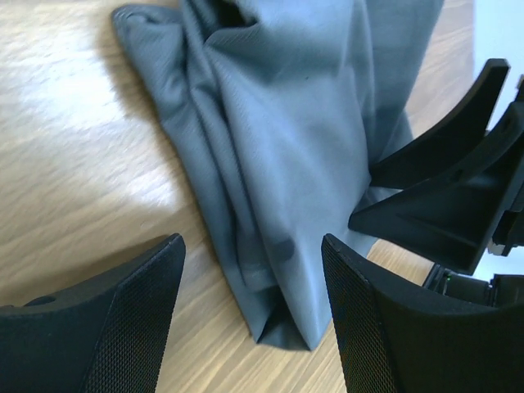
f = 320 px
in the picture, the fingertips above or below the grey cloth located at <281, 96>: Below.
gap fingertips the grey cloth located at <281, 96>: 0.08 metres.
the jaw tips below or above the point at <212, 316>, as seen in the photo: Above.
